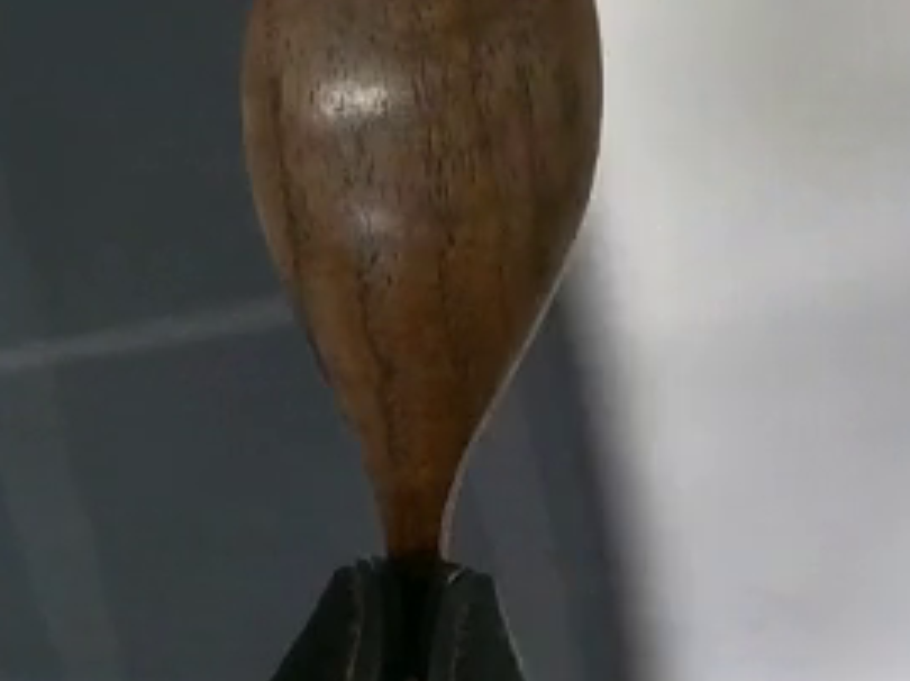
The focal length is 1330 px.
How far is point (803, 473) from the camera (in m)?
0.23
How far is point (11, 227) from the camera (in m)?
0.24
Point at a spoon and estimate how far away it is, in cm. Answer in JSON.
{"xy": [422, 28], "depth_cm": 11.4}
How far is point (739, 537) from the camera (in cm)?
23.7
